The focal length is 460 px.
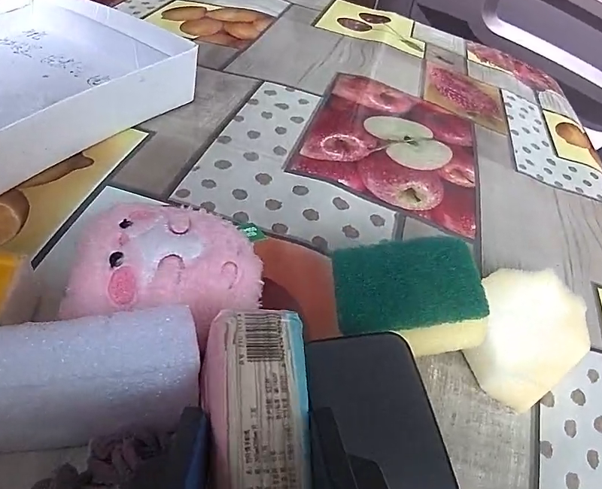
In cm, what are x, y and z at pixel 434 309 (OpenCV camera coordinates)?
(5.0, 2.3, 16.6)

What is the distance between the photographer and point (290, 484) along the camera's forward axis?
3.89 inches

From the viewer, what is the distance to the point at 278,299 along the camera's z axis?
20.1 centimetres

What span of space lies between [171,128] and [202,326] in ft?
0.56

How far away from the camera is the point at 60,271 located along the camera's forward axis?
0.19 m

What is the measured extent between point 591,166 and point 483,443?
311 millimetres

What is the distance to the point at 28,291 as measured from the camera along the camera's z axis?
16.0cm

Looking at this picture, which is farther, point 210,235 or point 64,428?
point 210,235

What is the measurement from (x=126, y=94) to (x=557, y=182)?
0.32 metres

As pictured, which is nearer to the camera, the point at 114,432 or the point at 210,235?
the point at 114,432

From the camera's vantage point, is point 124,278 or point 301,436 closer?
point 301,436

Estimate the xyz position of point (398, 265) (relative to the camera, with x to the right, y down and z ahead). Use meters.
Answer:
(0.038, 0.008, 0.180)

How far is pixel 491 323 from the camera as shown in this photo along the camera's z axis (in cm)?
18.9

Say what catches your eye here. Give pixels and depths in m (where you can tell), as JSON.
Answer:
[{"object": "grey hair tie", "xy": [83, 484]}, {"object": "white foam block", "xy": [53, 383], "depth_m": 0.106}, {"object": "pink plush", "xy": [162, 262], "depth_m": 0.151}, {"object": "pink tissue pack", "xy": [259, 439], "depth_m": 0.105}]

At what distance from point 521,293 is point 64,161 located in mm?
250

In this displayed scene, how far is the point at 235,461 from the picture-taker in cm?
10.1

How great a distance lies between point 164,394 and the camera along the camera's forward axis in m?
0.12

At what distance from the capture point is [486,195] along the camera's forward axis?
299 mm
